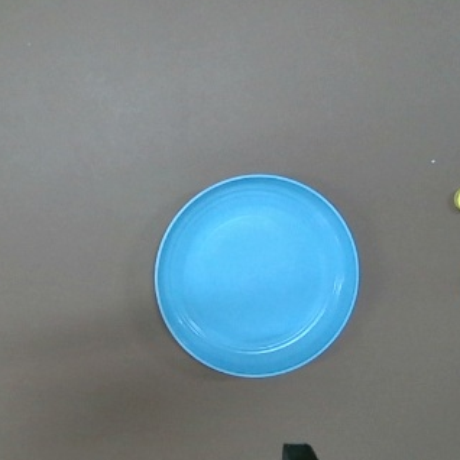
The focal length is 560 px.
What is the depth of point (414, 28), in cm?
54.0
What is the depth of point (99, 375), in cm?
56.8
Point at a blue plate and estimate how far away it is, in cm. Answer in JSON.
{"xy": [256, 263], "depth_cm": 55.5}
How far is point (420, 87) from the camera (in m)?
0.55
